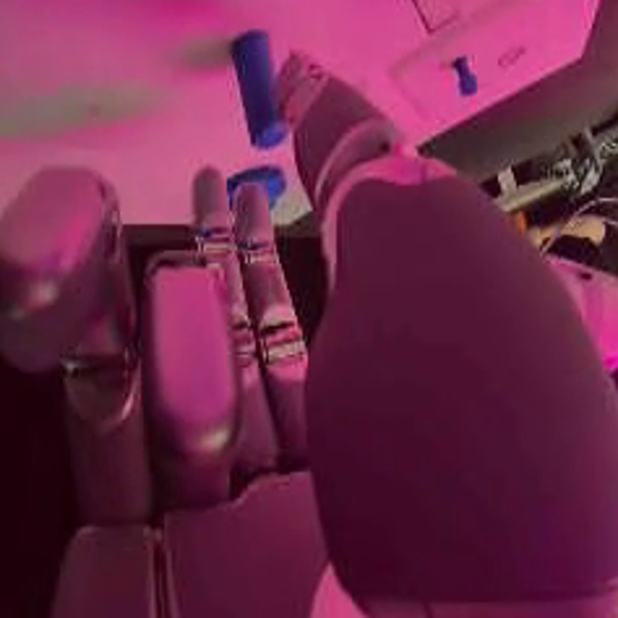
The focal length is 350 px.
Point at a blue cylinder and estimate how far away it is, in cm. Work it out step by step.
Position in the image: (259, 92)
Edges: (247, 32), (270, 147)
Size in the image = √((270 − 247)² + (147 − 32)²) = 117 px
True size ≈ 4.4 cm
Distance = focal length × true size ÷ size in the image = 350 × 4.4 ÷ 117 = 13.2 cm
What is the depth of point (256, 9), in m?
0.13
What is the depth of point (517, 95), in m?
0.32
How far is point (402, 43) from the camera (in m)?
0.19
